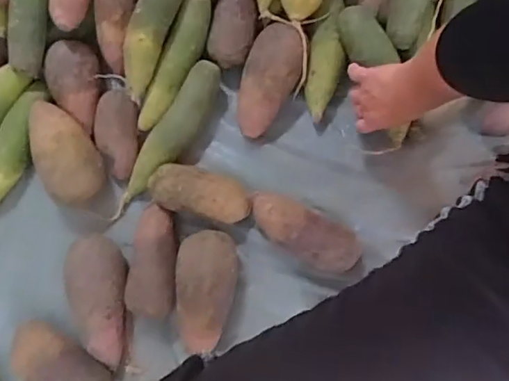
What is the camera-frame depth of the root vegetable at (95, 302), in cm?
67.6
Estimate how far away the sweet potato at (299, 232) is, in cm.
69.8
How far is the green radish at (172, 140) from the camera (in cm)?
73.6
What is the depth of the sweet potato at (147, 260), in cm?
69.6
